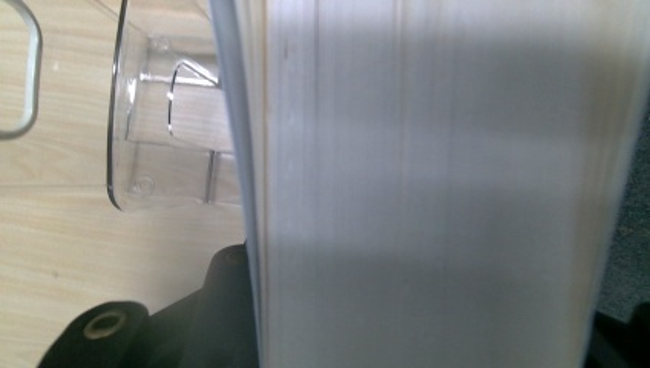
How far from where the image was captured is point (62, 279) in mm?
303

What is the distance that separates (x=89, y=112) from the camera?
0.30m

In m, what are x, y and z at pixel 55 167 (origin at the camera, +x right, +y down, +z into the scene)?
(-0.247, -0.014, 0.303)

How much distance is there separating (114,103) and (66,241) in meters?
0.13

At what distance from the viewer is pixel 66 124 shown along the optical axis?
302 millimetres

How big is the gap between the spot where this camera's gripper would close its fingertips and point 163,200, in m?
0.24

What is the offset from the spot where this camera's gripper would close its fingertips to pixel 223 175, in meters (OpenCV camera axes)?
(-0.097, -0.013, 0.176)

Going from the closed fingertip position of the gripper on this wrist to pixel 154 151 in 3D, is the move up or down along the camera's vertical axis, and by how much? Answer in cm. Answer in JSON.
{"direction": "up", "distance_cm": 3.5}

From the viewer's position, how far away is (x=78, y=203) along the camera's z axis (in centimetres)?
30.1

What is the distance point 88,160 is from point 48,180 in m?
0.04

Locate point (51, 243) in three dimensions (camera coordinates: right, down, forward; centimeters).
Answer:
(-25.1, 5.5, 30.4)

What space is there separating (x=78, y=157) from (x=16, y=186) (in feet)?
0.22

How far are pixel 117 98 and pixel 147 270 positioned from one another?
15.7 centimetres

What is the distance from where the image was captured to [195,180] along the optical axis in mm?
291

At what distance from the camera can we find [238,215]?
0.29 m

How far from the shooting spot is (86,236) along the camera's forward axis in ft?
0.99

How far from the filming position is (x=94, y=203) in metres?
0.30

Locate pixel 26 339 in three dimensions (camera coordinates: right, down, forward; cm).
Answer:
(-27.5, 14.5, 30.7)

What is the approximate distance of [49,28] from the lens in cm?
30.5

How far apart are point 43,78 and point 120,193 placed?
13.0 centimetres

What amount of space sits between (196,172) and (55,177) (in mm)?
136
